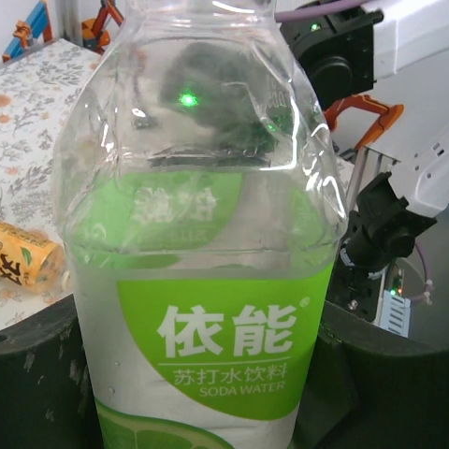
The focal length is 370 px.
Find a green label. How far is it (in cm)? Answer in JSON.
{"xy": [231, 341], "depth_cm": 7.0}
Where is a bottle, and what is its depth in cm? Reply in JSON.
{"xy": [202, 217], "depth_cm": 6.4}
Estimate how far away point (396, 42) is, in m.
0.269
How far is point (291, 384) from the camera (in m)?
0.080
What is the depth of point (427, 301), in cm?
53.4
